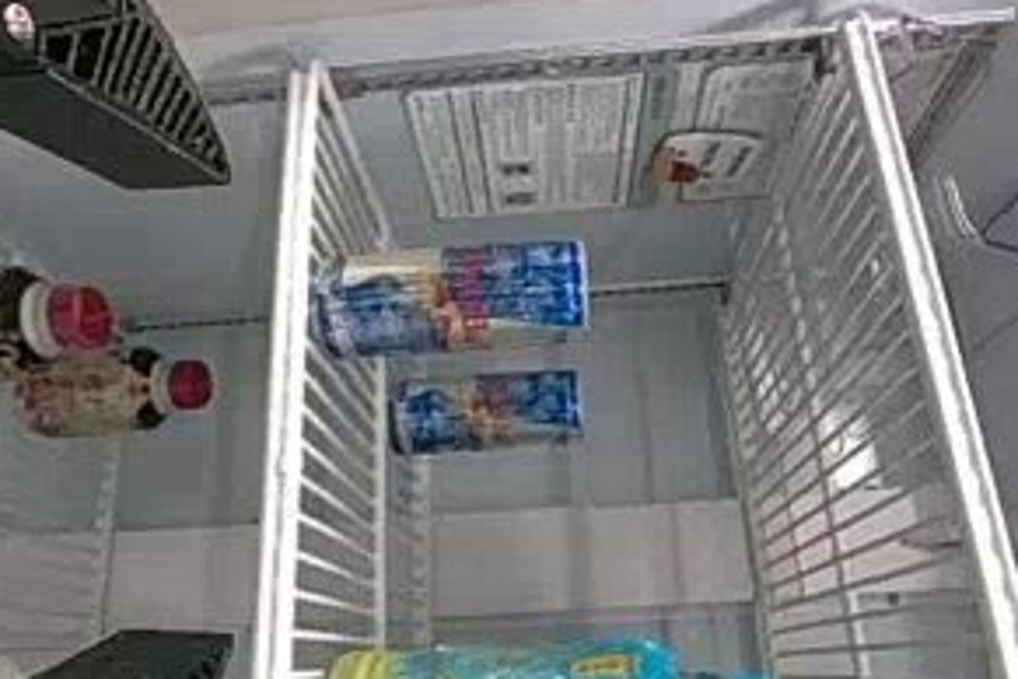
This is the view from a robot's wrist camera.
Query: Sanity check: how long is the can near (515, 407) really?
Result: 0.127 meters
